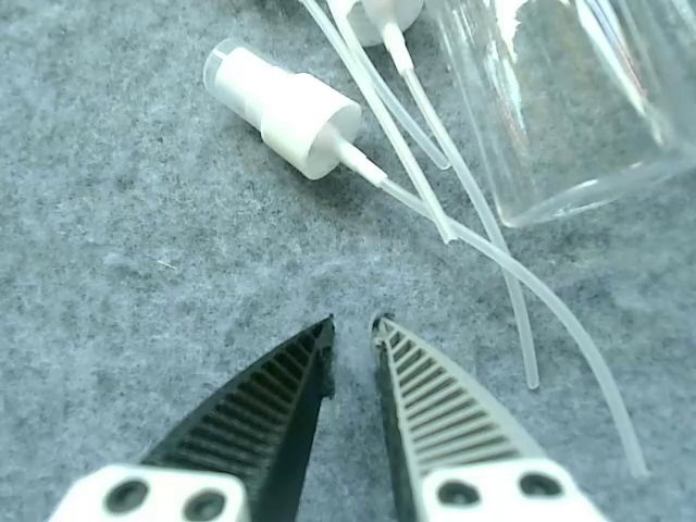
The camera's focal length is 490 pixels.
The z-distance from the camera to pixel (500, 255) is 13.0 cm.
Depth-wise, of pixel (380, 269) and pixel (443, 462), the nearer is pixel (443, 462).
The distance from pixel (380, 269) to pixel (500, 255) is 3.3 cm.
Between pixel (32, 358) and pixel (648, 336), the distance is 17.9 cm.
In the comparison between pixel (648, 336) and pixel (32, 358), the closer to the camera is pixel (648, 336).
